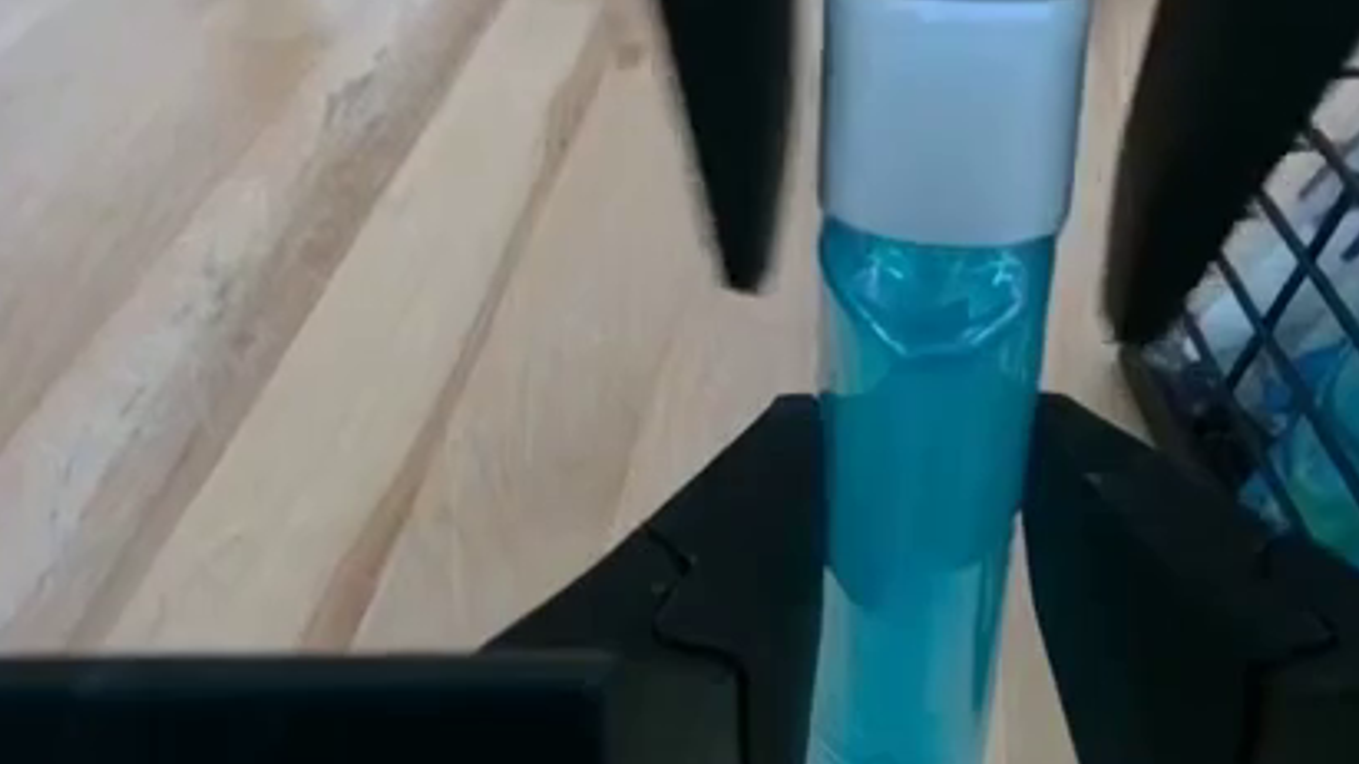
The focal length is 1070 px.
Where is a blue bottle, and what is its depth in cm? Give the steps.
Location: (917, 415)
Edge pixels: (820, 398), (1031, 408)
Apparent span = sqrt((1031 - 820)^2 + (408 - 398)^2) = 211 px
True span: about 1.8 cm
Depth = focal length * true span / apparent span = 1070 * 1.8 / 211 = 9.1 cm
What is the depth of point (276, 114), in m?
0.341
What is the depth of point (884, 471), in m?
0.092
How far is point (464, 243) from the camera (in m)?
0.311
